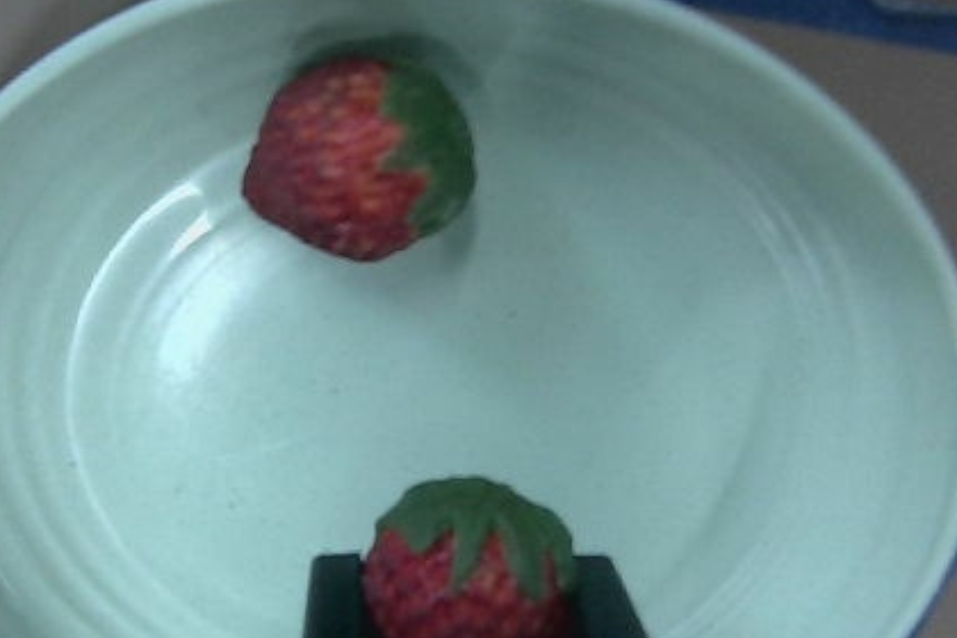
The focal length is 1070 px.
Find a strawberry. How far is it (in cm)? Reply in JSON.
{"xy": [470, 563], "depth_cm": 12.8}
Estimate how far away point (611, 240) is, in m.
0.186
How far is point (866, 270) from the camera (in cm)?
17.6
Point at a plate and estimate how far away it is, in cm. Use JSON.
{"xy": [686, 326], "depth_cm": 19.5}
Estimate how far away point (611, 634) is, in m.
0.129
